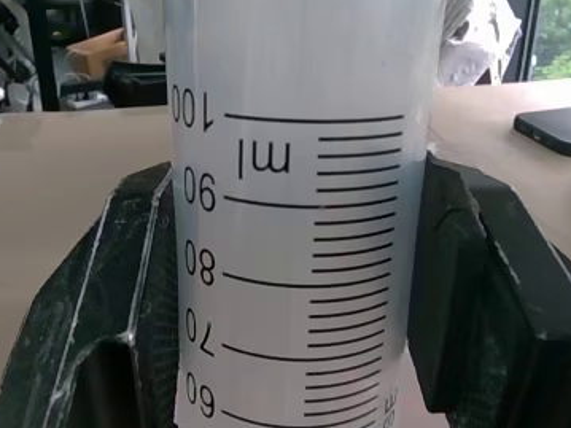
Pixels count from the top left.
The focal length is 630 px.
the depth at the syringe at column 291, row 245?
76 mm
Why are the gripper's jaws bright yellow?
They aren't yellow; they're black.
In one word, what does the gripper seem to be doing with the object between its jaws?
Grasping
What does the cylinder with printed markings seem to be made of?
It seems to be made of translucent plastic.
Find the depth of pixel column 299, row 223.
75 mm
